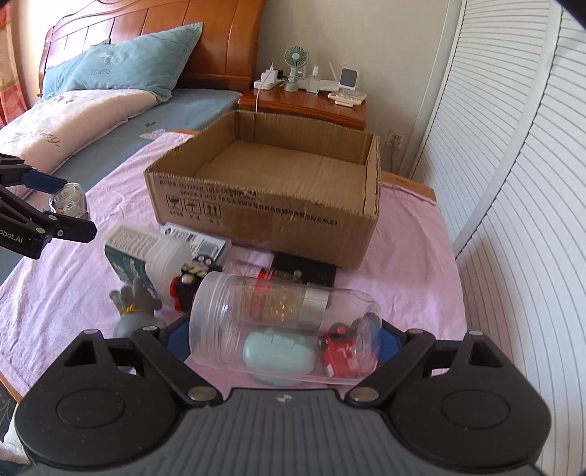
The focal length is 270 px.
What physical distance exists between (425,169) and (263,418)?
4.226ft

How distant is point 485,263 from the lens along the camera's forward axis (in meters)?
0.49

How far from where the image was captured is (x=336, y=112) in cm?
90.2

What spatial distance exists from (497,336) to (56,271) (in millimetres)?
698

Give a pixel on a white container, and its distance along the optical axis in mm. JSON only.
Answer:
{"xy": [146, 253], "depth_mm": 203}

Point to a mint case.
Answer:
[279, 352]

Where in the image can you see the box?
[264, 190]

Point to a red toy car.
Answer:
(345, 355)

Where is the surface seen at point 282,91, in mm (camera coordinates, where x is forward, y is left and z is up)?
(1029, 39, 614)

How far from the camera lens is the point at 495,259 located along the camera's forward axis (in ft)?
1.49

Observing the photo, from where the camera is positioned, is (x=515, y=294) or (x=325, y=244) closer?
(x=325, y=244)

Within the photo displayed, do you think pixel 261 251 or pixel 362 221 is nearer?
pixel 362 221

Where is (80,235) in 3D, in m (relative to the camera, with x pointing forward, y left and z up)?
(0.156, 0.155, 0.004)

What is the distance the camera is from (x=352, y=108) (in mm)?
975

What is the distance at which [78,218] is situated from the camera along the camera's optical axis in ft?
0.51

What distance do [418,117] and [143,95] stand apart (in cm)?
121.1

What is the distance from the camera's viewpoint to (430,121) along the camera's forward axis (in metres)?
1.11

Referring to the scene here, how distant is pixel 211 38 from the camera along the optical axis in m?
0.92

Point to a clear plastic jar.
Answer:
(227, 322)

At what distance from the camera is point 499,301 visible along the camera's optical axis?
40.5cm

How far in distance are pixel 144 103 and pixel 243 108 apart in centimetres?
37.6

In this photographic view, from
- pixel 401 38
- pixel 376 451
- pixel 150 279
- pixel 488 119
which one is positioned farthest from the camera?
pixel 401 38

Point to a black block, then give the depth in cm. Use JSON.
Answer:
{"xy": [312, 273], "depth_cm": 27.9}
